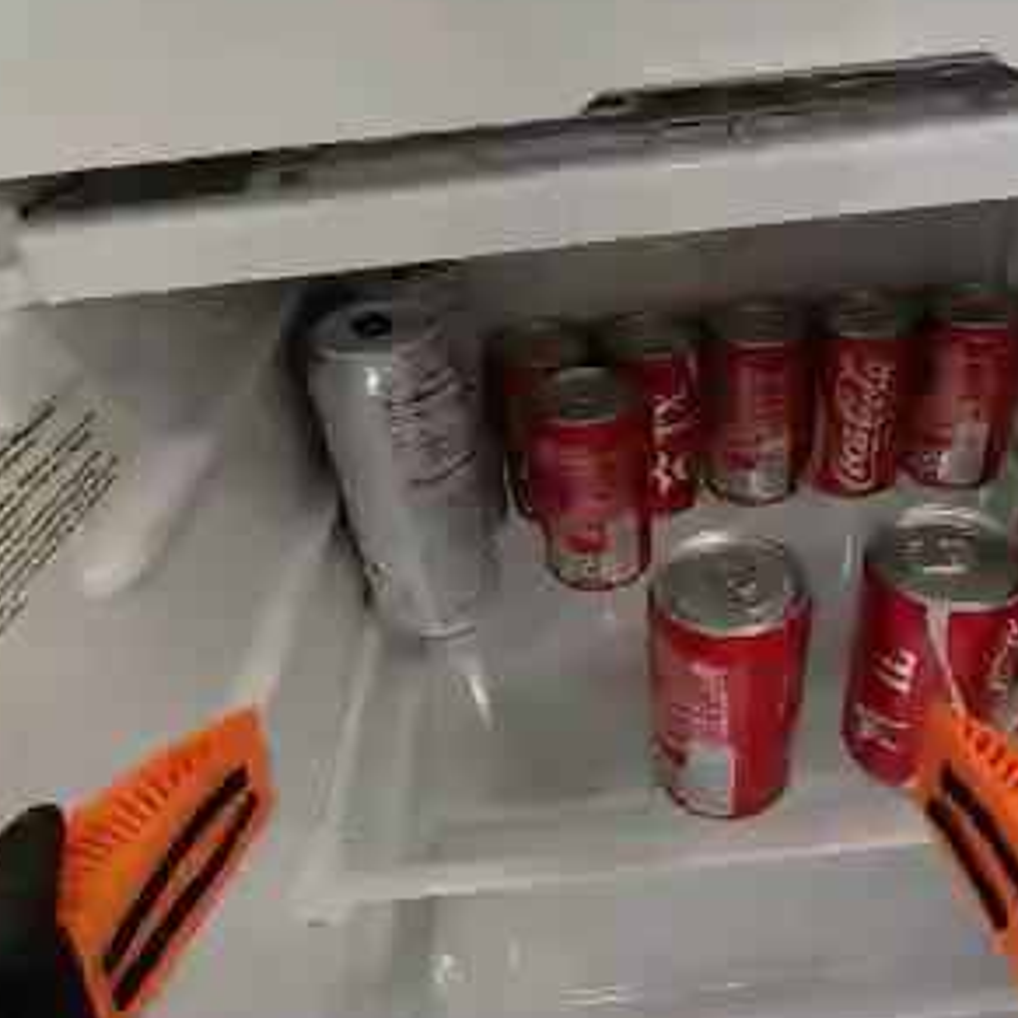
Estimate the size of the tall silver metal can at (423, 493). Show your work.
Actual size ≈ 15.9 cm
Edge pixels: (368, 301), (463, 627)
Size in the image = sqrt((463 - 368)^2 + (627 - 301)^2) = 340 px
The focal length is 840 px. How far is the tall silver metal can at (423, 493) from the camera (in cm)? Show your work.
Distance from the camera = focal length * actual size / size in the image = 840 * 15.9 / 340 = 39.3 cm
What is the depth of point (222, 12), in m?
0.144
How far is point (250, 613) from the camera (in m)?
0.300
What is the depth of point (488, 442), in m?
0.417
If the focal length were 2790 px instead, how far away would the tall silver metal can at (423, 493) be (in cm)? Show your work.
Distance from the camera = focal length * actual size / size in the image = 2790 * 15.9 / 340 = 130.5 cm
